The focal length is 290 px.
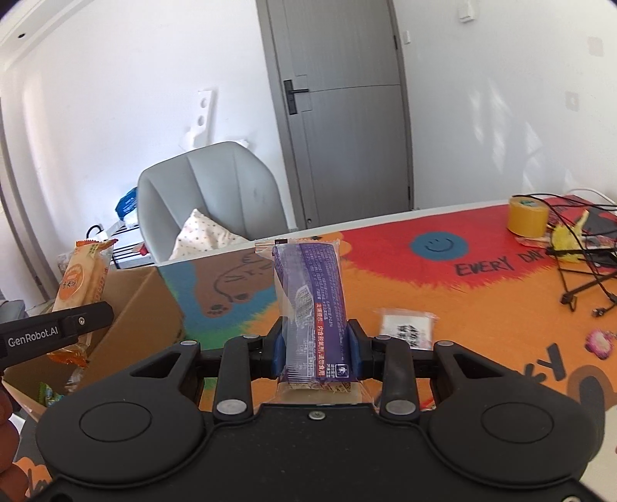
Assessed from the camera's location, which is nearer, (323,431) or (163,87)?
(323,431)

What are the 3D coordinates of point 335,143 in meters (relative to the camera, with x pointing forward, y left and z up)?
(1.781, -0.116, 0.720)

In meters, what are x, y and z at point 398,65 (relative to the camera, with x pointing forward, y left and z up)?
(1.539, -0.532, 1.235)

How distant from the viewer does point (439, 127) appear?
1.351 meters

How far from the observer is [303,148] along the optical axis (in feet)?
5.828

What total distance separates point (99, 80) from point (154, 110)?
1.944 feet

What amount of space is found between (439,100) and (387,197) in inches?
33.43

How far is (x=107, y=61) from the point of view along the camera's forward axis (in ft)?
4.175

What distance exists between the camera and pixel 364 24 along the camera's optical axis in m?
1.388

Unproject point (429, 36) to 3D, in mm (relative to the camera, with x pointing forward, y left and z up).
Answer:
(1101, -583, 1133)

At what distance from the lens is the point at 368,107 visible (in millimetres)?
1674

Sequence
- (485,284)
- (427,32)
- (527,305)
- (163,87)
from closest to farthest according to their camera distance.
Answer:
(527,305) → (485,284) → (427,32) → (163,87)

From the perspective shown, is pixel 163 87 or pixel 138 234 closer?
pixel 163 87

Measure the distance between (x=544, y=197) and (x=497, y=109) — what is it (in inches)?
20.24

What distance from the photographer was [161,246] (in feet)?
2.476

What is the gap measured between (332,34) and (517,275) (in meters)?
1.784

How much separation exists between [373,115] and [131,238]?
1.948m

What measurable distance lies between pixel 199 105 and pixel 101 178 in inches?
38.98

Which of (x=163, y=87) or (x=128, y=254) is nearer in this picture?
(x=163, y=87)

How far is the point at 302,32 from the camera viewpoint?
1396mm

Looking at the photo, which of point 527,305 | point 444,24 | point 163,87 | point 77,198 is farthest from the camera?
point 77,198

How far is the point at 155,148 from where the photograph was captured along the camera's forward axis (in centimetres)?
165.9

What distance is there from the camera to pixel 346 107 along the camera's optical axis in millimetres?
1668
